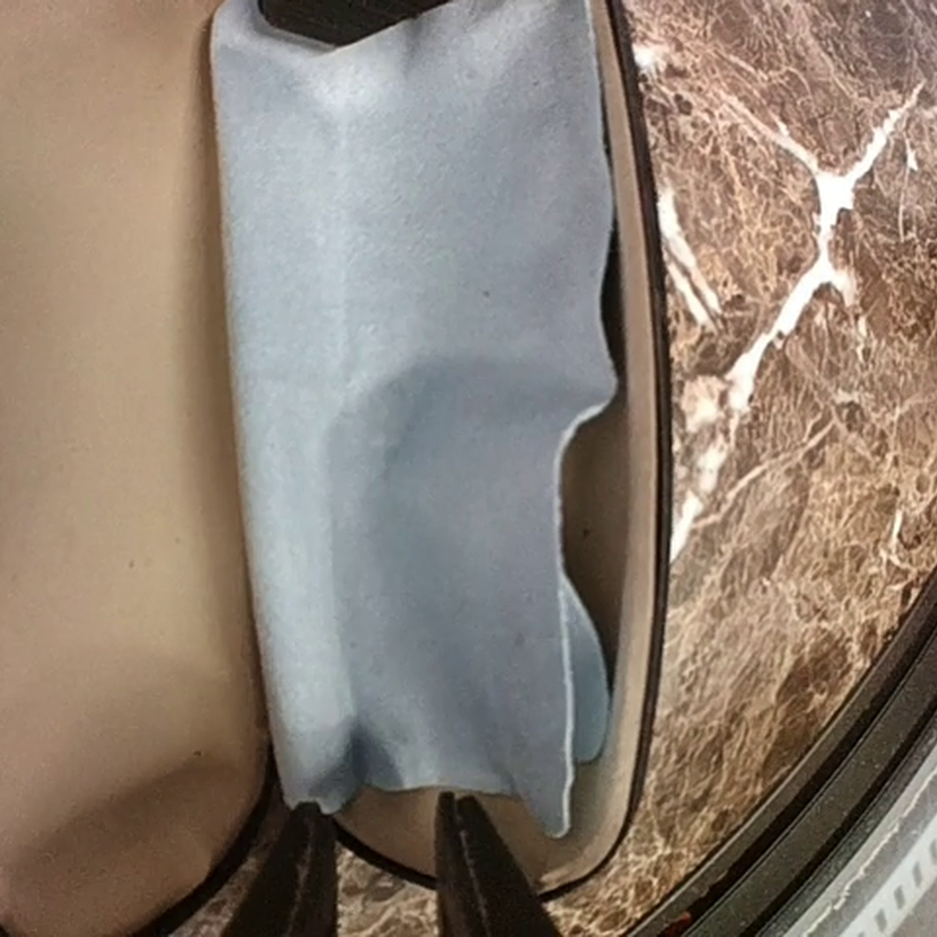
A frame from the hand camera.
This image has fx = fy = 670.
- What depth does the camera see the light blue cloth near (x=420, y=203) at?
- about 0.096 meters
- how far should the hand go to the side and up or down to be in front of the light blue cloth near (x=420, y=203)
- 0.005 meters right / 0.085 meters up
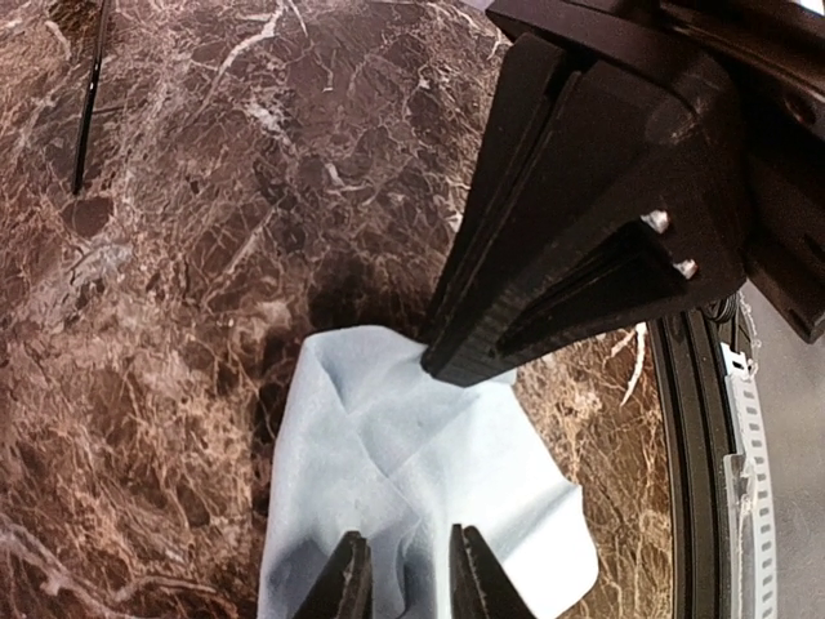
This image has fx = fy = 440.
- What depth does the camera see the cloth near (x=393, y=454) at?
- about 0.115 meters
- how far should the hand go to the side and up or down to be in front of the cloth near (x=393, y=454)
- 0.005 meters left / 0.005 meters up
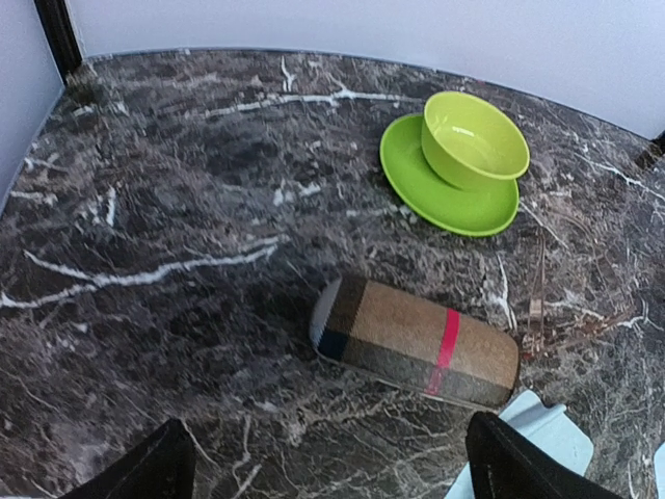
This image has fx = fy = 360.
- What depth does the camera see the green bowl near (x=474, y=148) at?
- about 0.348 meters
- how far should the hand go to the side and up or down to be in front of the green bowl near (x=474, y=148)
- 0.156 meters right / 0.046 meters up
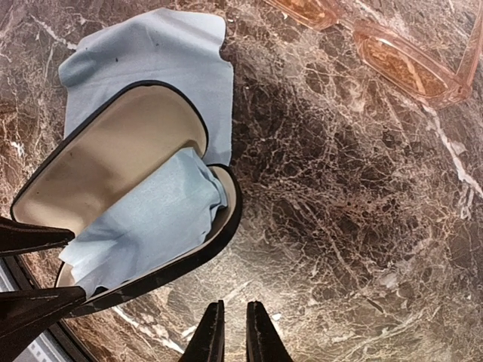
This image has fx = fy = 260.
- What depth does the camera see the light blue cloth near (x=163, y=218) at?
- about 0.147 meters
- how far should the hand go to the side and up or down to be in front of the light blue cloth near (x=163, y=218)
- 0.042 meters left / 0.004 meters up
